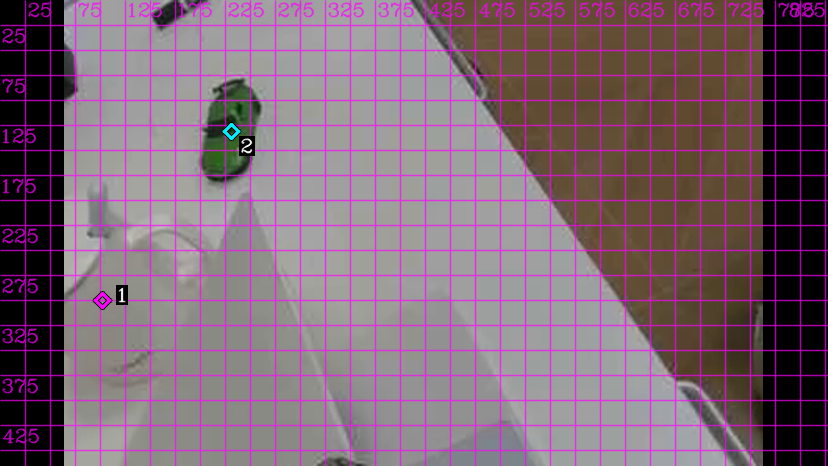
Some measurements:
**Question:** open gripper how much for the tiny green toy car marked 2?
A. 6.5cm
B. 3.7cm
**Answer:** B. 3.7cm

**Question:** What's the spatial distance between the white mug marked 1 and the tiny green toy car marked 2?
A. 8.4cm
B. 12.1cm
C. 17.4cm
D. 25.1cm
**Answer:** C. 17.4cm

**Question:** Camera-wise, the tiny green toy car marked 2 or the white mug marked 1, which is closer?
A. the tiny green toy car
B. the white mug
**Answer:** B. the white mug

